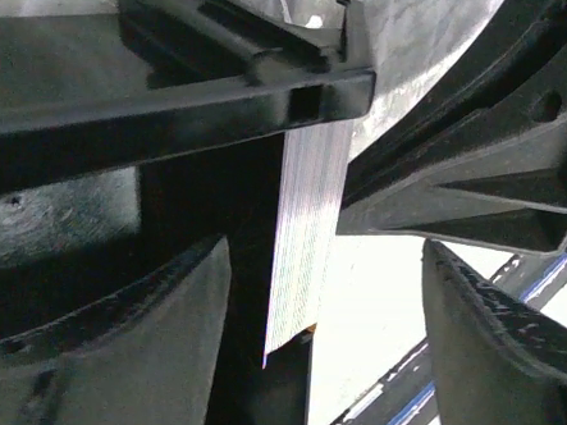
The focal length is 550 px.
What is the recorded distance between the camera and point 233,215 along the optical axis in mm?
151

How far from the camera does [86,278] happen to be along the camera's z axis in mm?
188

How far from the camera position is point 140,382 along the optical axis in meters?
0.088

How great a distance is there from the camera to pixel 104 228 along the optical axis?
0.596 feet

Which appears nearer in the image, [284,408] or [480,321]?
[480,321]

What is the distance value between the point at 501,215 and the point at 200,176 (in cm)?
10.6

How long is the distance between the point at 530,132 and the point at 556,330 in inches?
3.11

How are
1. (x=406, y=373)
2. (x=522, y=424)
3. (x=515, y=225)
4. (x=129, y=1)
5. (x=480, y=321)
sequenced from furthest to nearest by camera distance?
1. (x=406, y=373)
2. (x=515, y=225)
3. (x=129, y=1)
4. (x=480, y=321)
5. (x=522, y=424)

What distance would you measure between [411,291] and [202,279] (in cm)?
23.0

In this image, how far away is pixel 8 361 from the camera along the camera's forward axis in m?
0.074

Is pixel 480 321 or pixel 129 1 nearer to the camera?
pixel 480 321

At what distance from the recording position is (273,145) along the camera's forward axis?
12.8 centimetres

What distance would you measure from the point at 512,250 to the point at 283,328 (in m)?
0.085

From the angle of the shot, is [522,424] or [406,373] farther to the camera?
[406,373]

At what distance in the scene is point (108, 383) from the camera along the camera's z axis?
0.078 meters

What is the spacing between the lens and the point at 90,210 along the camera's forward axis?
0.176m

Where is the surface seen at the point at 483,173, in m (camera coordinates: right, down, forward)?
(0.064, -0.012, 0.171)

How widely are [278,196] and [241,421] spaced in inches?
2.96

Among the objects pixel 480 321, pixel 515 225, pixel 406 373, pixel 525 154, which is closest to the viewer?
pixel 480 321

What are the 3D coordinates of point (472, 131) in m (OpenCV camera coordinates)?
(0.056, -0.024, 0.157)

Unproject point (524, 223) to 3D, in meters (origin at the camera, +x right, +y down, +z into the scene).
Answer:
(0.086, 0.004, 0.188)

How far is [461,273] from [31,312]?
0.136 m

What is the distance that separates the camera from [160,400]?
0.322 feet
